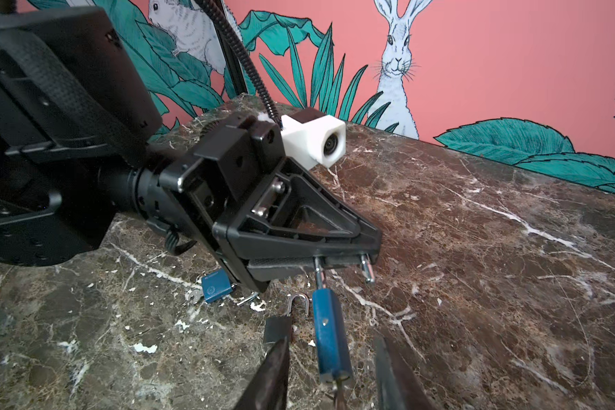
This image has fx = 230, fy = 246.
What's the fingertip-to-target distance if the target is the smaller dark padlock at pixel (278,324) in cm?
~20.3 centimetres
i need the depth for the blue padlock at pixel (336,370)
Measure in cm.
~9.9 centimetres
how much to move the arm left or right and up or down so it lines up with the blue padlock at pixel (336,370)
Measure in cm.
0.4 centimetres right and 1.1 centimetres down
